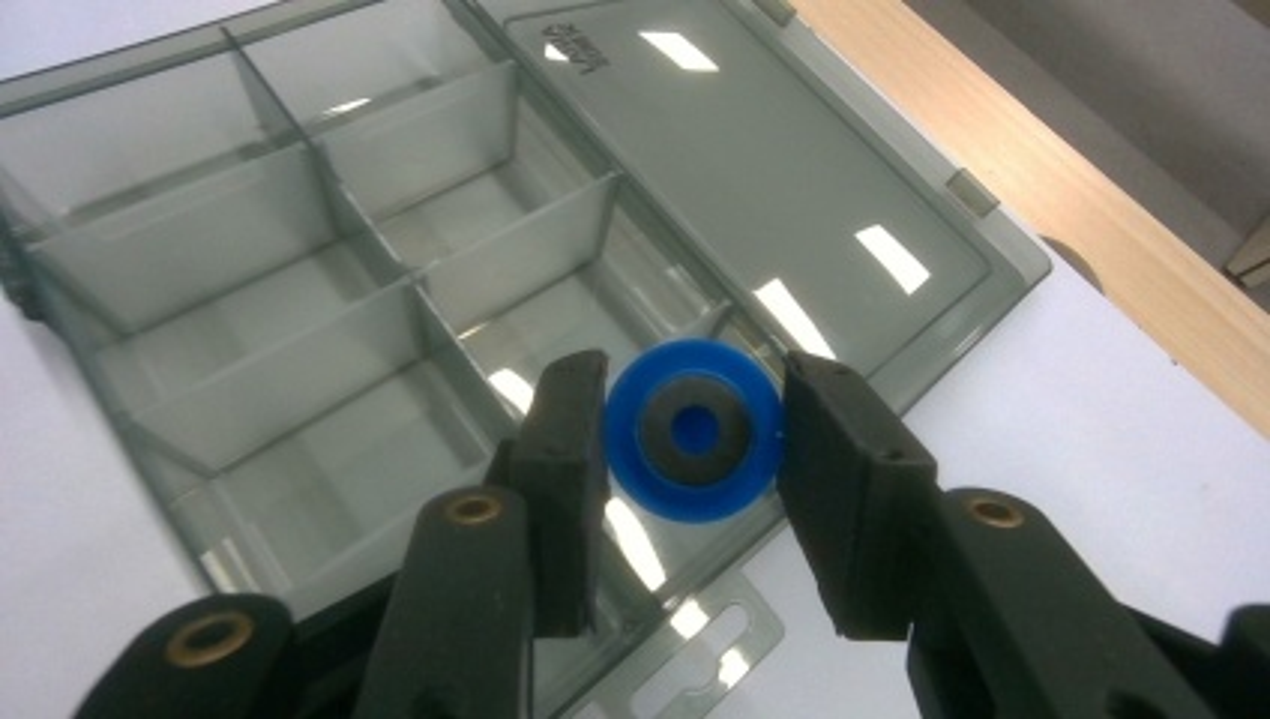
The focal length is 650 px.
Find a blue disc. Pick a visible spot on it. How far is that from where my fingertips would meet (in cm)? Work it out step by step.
Where the fingertips would meet: at (684, 409), depth ≈ 11.2 cm
Blue disc: at (675, 360), depth ≈ 8.9 cm
Forward = object depth - fingertip depth = 8.9 - 11.2 = -2.3 cm
Right of the fingertips ≈ -0.3 cm
Down from the fingertips ≈ -0.8 cm
Distance = √(forward² + right² + down²) = √((-2.3)² + (-0.3)² + (-0.8)²) = 2.5 cm
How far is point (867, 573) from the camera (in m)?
0.072
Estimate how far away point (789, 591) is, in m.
0.179
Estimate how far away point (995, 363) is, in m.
0.225
